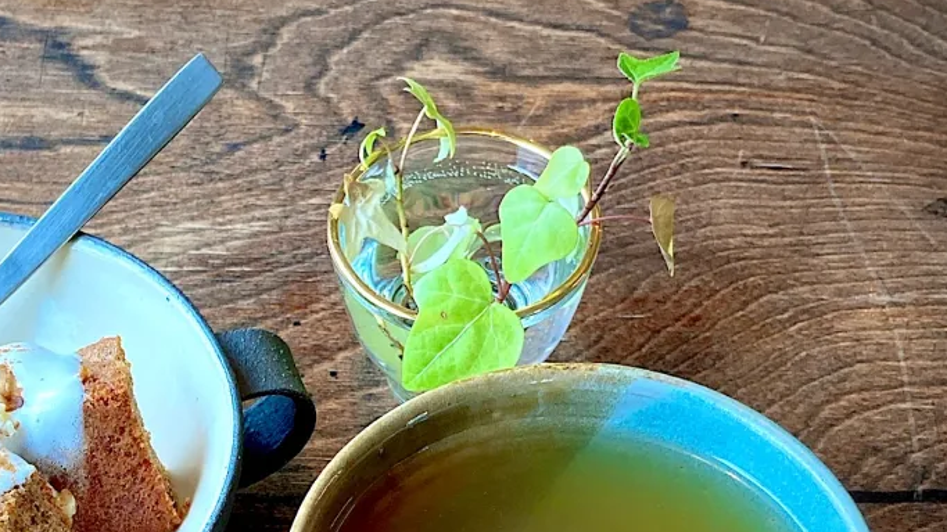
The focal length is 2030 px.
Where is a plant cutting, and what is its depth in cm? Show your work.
Location: (484, 237)
Edge pixels: (357, 323), (678, 60)
Apparent span = sqrt((678 - 357)^2 + (323 - 60)^2) = 415 px
Real span ≈ 8.5 cm
Depth = focal length * real span / apparent span = 2030 * 8.5 / 415 = 41.6 cm
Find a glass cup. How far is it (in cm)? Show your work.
Location: (433, 204)
Edge pixels: (341, 281), (596, 209)
Apparent span = sqrt((596 - 341)^2 + (281 - 209)^2) = 265 px
Real span ≈ 6.0 cm
Depth = focal length * real span / apparent span = 2030 * 6.0 / 265 = 46.0 cm
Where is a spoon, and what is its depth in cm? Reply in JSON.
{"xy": [36, 240], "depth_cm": 44.4}
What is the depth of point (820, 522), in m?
0.36
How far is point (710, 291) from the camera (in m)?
0.47
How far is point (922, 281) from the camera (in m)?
0.46
